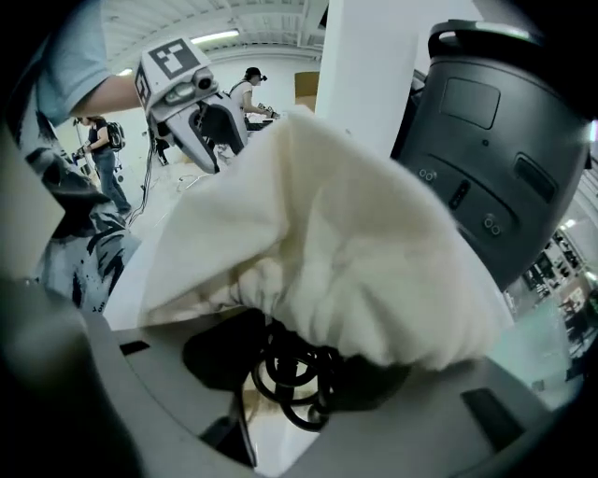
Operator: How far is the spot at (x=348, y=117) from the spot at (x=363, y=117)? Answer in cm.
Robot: Around 4.5 cm
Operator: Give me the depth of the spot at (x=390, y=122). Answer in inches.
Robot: Around 12.0 in
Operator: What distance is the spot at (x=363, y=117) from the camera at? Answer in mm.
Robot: Around 297 mm
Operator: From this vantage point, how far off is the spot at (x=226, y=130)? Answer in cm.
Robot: Around 15.8 cm
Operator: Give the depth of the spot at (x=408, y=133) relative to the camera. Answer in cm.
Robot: Around 33.8 cm
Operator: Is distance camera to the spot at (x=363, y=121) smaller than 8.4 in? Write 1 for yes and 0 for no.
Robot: 0
